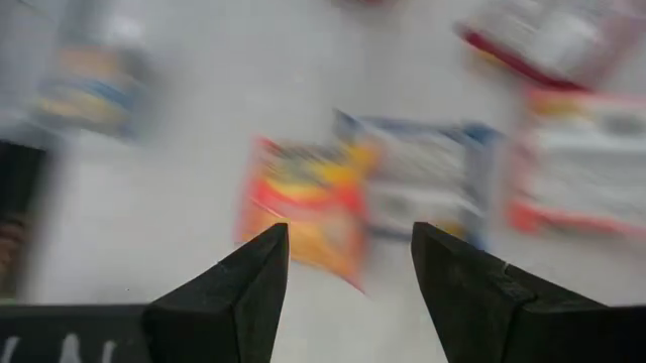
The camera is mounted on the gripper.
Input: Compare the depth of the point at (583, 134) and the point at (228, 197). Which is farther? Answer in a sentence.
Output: Out of the point at (583, 134) and the point at (228, 197), the one further from the camera is the point at (228, 197).
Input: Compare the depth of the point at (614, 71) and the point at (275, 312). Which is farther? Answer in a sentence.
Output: Out of the point at (614, 71) and the point at (275, 312), the one further from the camera is the point at (614, 71).
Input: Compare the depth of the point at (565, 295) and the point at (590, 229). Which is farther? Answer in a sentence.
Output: Out of the point at (565, 295) and the point at (590, 229), the one further from the camera is the point at (590, 229).
